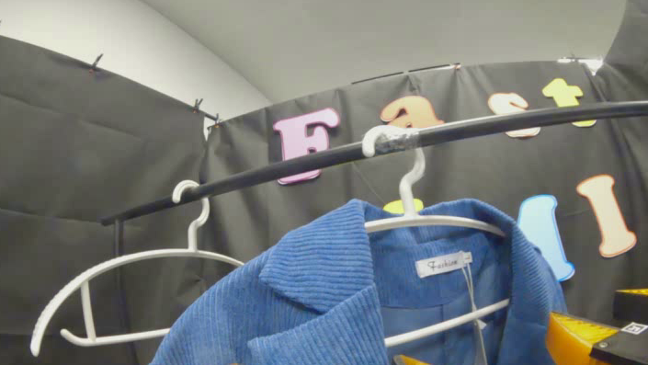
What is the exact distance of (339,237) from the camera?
6.86 inches

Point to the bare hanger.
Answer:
(124, 291)

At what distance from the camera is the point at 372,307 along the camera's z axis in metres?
0.148

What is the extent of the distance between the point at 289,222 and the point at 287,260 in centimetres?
88.8

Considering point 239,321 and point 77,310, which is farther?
point 77,310

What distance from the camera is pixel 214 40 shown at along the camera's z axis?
6.794 ft

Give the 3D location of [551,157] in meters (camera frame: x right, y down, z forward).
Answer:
(0.719, -0.113, 0.729)

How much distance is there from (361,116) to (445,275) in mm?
959

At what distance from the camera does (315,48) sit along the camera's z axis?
233.4 centimetres

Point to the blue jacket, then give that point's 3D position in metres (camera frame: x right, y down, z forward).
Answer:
(326,356), at (0.002, 0.101, 0.128)

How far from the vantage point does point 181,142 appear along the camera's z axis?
1.210 m

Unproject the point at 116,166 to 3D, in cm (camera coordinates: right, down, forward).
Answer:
(-75.1, -8.6, 87.8)

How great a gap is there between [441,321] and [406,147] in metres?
0.180

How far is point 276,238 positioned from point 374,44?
83.72 inches

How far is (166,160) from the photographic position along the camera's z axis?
110.5 centimetres

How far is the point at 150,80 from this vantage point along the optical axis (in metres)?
1.440

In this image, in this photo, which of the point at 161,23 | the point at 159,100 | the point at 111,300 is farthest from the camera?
the point at 161,23

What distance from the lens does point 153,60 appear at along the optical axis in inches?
58.68

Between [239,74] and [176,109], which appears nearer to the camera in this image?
[176,109]
